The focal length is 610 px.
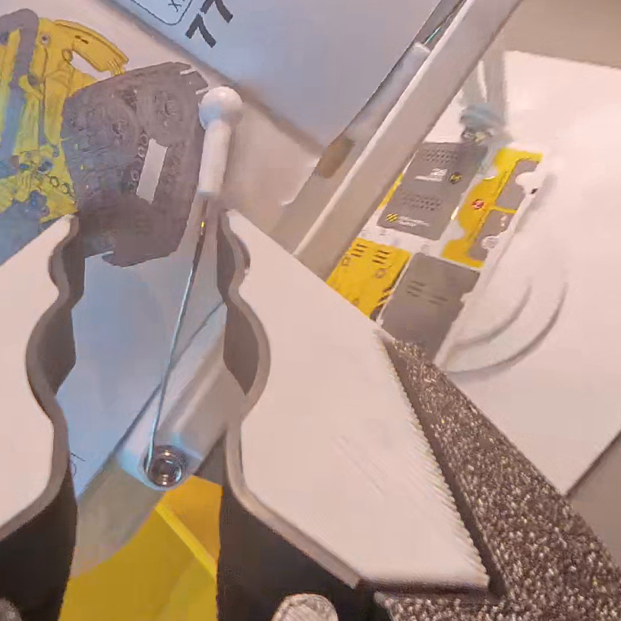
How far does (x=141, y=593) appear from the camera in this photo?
33.1 cm

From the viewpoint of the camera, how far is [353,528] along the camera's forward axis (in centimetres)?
7.3

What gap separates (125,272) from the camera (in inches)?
5.54

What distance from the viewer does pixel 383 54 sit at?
153 mm

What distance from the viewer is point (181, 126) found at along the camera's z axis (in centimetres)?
13.9

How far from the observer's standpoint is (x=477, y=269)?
30.3 centimetres

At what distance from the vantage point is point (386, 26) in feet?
0.501

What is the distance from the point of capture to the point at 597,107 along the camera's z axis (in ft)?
1.007
